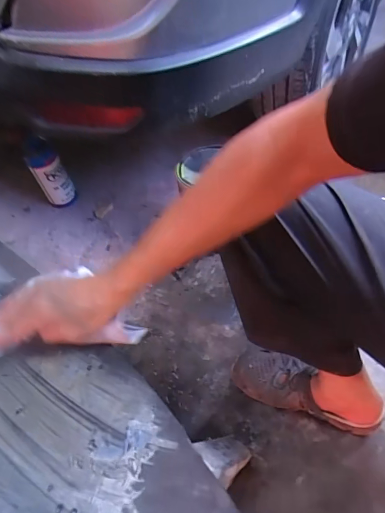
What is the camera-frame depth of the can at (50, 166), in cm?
99.5
